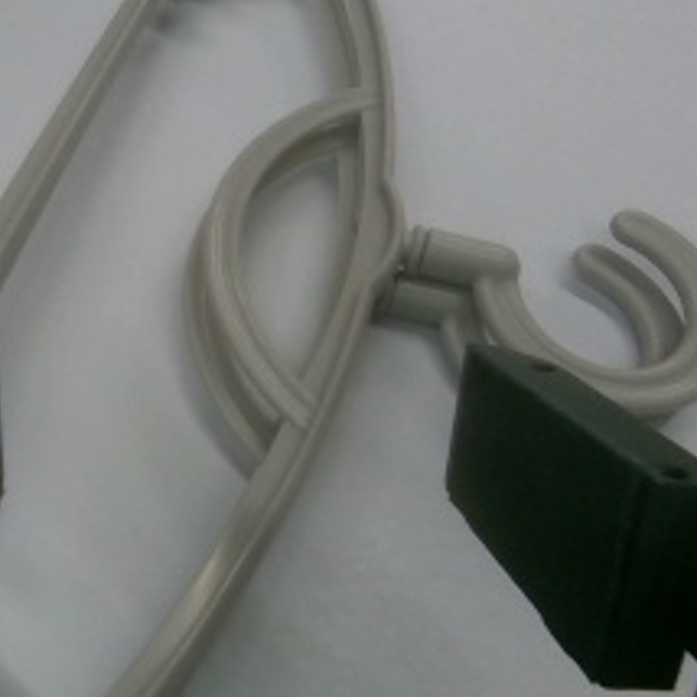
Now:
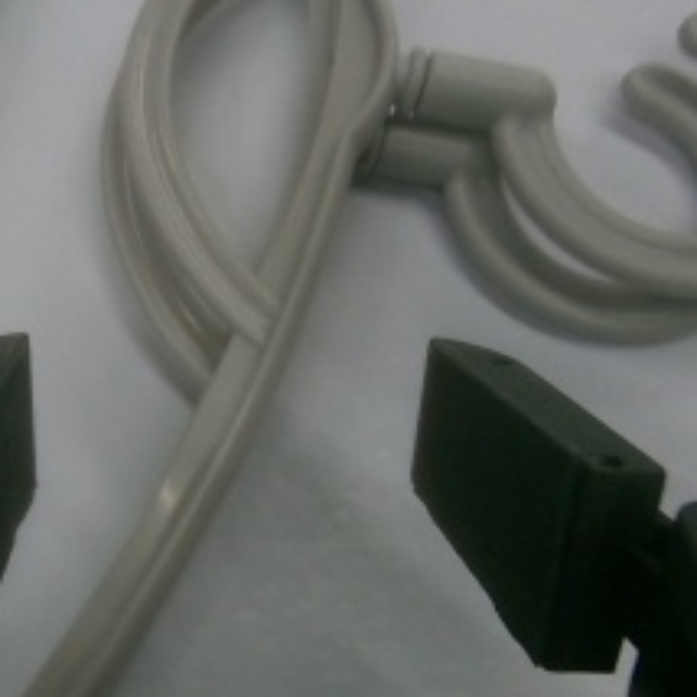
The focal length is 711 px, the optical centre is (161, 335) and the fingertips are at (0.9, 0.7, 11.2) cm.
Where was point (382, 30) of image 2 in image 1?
[393, 211]
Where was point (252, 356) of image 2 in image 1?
[296, 438]
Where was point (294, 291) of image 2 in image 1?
[329, 391]
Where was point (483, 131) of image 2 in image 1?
[468, 287]
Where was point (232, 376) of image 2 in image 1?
[280, 453]
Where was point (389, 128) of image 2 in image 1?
[398, 281]
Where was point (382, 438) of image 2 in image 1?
[394, 512]
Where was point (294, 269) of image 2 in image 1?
[329, 375]
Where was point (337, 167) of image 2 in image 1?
[360, 305]
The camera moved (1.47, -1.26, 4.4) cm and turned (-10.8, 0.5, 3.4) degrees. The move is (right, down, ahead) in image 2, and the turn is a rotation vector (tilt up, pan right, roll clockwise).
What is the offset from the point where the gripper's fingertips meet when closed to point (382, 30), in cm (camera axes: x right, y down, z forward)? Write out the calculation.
In image 1: (393, 211)
Lens distortion: small
Without the rotation = (393, 211) rotated by (10.8, -0.5, -3.4) degrees = (386, 53)
Shift in y = 53 - 30 = 23 px
Pixels from centre = 53 - 335 = -282 px
Depth = (focal length × move down - pixels from centre × move ahead) / shift = (711 × (-1.26) - (-282) × 4.4) / 23 = (-895.86 - (-1240.8)) / 23 = 344.94 / 23 = 15.0 cm
Right of the camera = (x - centre x) × depth / focal length = (382 - 161) × 15.0 / 711 = 4.7 cm
Down from the camera = (y - centre y) × depth / focal length = (30 - 335) × 15.0 / 711 = -6.4 cm
From the fingertips = (right, down, depth) - fingertips = (4.7, -6.4, 15.0) - (0.9, 0.7, 11.2) = (3.8, -7.1, 3.8) cm
Would the fingertips close on that exact spot? no
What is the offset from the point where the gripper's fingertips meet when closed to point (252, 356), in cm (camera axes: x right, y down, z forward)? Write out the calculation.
In image 1: (296, 438)
Lens distortion: small
Without the rotation = (296, 438) rotated by (10.8, -0.5, -3.4) degrees = (290, 295)
Shift in y = 295 - 356 = -61 px
Pixels from centre = 295 - 335 = -40 px
Depth = (focal length × move down - pixels from centre × move ahead) / shift = (711 × (-1.26) - (-40) × 4.4) / (-61) = (-895.86 - (-176)) / (-61) = -719.86 / (-61) = 11.8 cm
Right of the camera = (x - centre x) × depth / focal length = (252 - 161) × 11.8 / 711 = 1.5 cm
Down from the camera = (y - centre y) × depth / focal length = (356 - 335) × 11.8 / 711 = 0.3 cm
From the fingertips = (right, down, depth) - fingertips = (1.5, 0.3, 11.8) - (0.9, 0.7, 11.2) = (0.6, -0.4, 0.6) cm
Would the fingertips close on that exact spot? maybe
